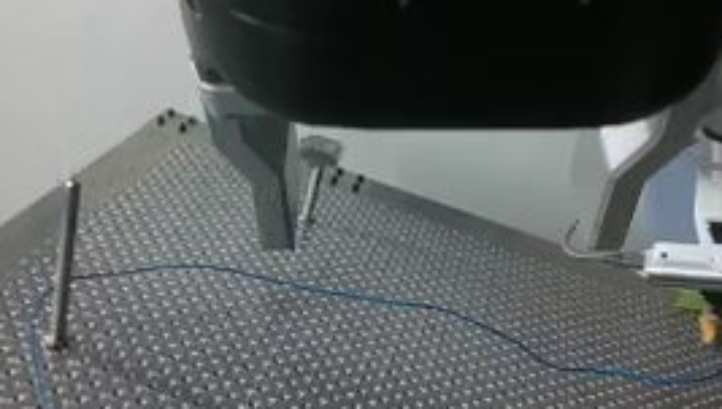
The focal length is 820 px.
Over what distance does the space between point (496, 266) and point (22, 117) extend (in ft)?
3.915

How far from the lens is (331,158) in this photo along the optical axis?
87.2cm

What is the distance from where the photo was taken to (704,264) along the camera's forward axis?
0.584 metres

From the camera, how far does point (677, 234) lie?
117.2cm

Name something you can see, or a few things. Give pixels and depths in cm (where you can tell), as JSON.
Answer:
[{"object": "thin blue cable", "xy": [406, 304]}, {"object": "upright post", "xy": [66, 258], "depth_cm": 64.9}]

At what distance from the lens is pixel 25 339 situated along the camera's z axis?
2.248 feet

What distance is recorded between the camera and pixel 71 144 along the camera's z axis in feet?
5.753

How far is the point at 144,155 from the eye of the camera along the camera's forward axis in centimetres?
99.5

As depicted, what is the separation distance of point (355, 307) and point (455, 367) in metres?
0.118

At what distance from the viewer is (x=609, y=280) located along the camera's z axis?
3.356 feet

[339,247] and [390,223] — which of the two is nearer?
[339,247]

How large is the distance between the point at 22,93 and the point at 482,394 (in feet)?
4.326

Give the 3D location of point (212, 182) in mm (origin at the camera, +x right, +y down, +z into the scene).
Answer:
(-177, -26, 981)

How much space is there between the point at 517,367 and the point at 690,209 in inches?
22.09

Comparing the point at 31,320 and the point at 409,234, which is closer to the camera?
the point at 31,320

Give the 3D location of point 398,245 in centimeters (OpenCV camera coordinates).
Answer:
(4.5, 4.8, 96.5)

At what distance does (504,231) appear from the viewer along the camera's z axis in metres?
1.061

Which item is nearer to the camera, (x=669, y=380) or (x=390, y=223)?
(x=669, y=380)
